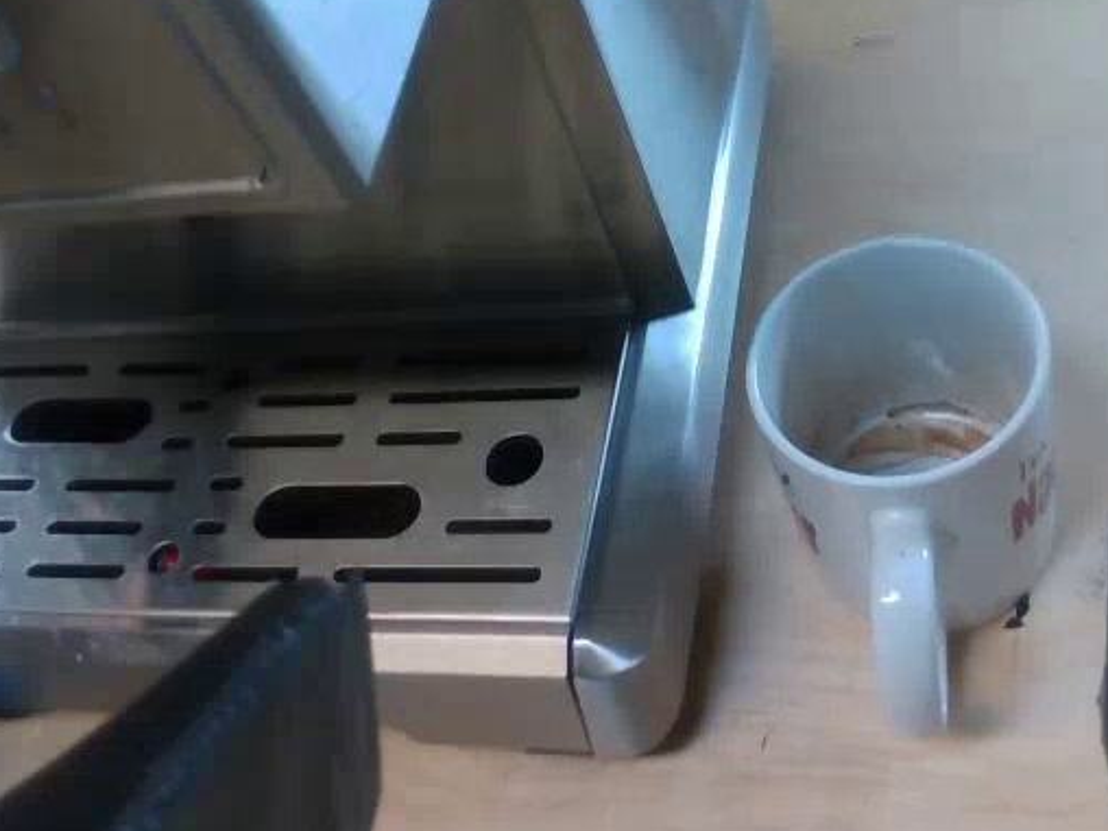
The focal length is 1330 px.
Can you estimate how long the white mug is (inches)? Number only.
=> 4.8
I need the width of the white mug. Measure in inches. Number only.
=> 2.9
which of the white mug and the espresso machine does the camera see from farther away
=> white mug
